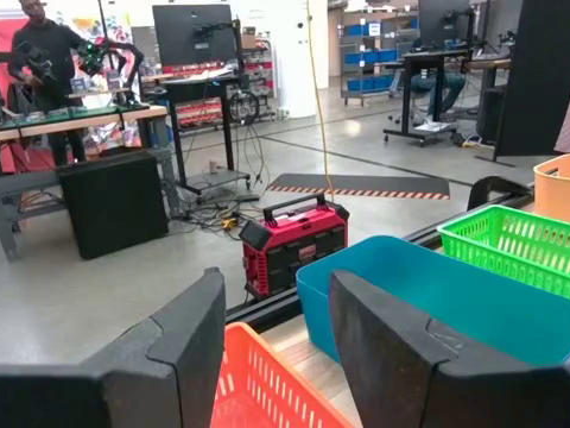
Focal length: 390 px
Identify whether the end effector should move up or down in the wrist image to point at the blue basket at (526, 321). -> down
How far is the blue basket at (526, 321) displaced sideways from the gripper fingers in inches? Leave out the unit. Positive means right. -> +8.2
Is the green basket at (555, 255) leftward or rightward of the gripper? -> right
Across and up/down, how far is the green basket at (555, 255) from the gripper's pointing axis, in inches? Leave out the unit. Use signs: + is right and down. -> +12.7, +4.8
